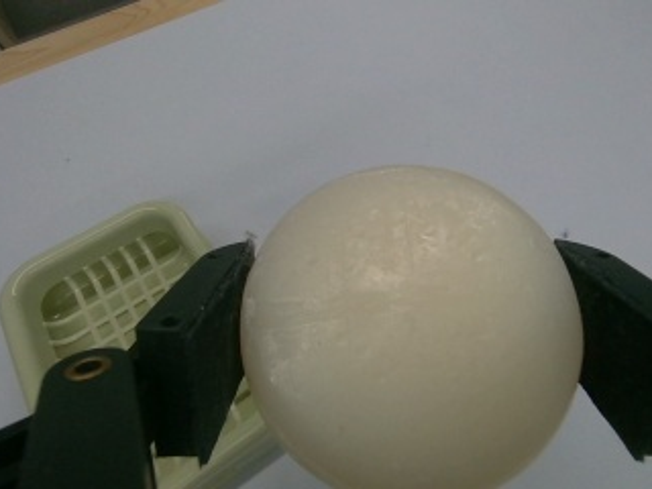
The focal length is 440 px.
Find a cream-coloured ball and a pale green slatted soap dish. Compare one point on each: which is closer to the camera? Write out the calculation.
Cream-coloured ball: at (412, 322), depth ≈ 7.3 cm
Pale green slatted soap dish: at (82, 292), depth ≈ 20.2 cm
Depths: 7.3 < 20.2
Closer: cream-coloured ball
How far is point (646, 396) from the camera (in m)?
0.070
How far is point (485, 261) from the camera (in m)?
0.077
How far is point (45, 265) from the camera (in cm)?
19.3
